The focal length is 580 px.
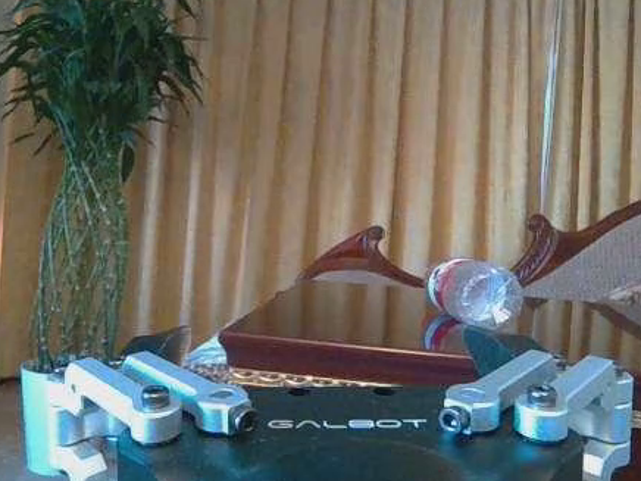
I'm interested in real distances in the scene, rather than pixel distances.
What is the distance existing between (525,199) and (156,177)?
1644 millimetres

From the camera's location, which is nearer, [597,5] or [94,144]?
[94,144]

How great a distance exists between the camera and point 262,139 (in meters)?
2.61

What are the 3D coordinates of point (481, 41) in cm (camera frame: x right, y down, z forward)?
(70.8, -87.6, 251.3)

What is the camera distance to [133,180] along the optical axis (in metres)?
2.63

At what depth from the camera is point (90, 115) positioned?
194.6 cm

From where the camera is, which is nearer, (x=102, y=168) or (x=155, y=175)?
(x=102, y=168)

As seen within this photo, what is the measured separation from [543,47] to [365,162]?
914mm

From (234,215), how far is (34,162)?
101.5cm

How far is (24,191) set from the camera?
272.3 cm

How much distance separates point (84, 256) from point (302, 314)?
171.6 centimetres

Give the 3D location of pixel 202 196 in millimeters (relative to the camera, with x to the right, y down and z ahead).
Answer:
(-541, -204, 2619)

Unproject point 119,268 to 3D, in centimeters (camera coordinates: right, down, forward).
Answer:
(-73.2, 10.0, 209.2)

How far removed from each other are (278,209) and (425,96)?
0.82 metres

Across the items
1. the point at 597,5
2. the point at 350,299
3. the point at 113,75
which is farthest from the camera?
the point at 597,5

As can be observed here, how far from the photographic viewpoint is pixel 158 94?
2505 millimetres

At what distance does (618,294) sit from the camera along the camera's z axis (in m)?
1.80

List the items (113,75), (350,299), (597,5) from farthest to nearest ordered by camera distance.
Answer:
(597,5) > (113,75) > (350,299)

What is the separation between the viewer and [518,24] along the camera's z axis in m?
2.50

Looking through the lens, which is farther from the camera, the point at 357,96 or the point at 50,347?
the point at 357,96

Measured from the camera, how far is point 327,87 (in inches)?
101.43

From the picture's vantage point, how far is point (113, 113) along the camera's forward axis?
196.7 cm

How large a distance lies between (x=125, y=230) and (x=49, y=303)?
363mm
